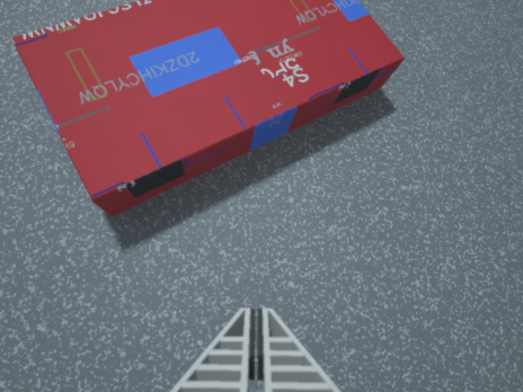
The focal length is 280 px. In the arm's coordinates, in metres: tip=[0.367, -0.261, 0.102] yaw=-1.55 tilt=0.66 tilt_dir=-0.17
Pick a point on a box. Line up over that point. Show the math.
Box: at (196, 83)
Spot straight below the gripper: (241, 310)
Gap right in the picture ≈ -0.029 m
Gap up in the picture ≈ 0.121 m
Picture right, in the arm's axes = (cos(yaw), sin(yaw)) = (cos(-1.55), sin(-1.55)) = (0.021, -1.000)
Picture up, in the arm's axes = (-sin(yaw), cos(yaw)) = (1.000, 0.021)
Move = gap right * picture right + gap up * picture up = -0.029 * (0.021, -1.000) + 0.121 * (1.000, 0.021) = (0.120, 0.032) m
New position = tip + move = (0.367, -0.261) + (0.120, 0.032) = (0.487, -0.229) m
Distance to move = sqrt(0.120^2 + 0.032^2) = 0.124 m
Lined up already (within 0.02 m)? 0.124 >= 0.02, so no
